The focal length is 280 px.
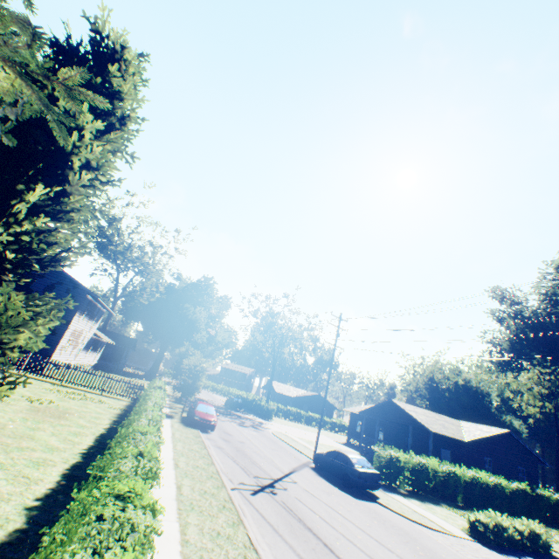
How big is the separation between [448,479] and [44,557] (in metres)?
26.8

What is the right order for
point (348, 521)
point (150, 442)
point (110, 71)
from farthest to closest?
1. point (110, 71)
2. point (348, 521)
3. point (150, 442)

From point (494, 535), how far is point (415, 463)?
7669 mm

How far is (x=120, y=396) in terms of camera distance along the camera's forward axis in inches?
979

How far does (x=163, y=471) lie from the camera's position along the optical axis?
34.1 feet

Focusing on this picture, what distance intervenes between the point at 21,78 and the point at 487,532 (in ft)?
72.9

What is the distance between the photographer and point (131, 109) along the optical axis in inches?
551

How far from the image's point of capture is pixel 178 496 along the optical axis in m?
8.70

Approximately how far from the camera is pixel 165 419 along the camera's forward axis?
20047mm

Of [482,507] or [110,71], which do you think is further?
[482,507]

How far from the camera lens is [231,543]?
6965 mm

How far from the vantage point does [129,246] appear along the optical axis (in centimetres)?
4709

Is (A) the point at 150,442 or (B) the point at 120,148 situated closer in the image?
(A) the point at 150,442

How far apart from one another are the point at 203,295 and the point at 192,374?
5191 centimetres

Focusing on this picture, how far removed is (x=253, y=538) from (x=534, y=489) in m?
30.4

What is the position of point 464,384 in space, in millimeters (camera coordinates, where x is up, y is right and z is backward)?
(-21523, 37777, -57156)

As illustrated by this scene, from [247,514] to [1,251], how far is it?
12.2 meters

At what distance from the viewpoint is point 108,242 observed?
170 ft

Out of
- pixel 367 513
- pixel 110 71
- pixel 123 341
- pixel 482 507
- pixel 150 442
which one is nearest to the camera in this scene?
pixel 150 442

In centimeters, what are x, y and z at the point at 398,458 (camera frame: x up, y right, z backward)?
(-1305, 871, -2042)

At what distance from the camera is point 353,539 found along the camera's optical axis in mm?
9469

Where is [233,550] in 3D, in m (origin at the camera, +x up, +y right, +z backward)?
(-6.51, -1.10, -6.71)

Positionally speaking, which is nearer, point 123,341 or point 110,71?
point 110,71
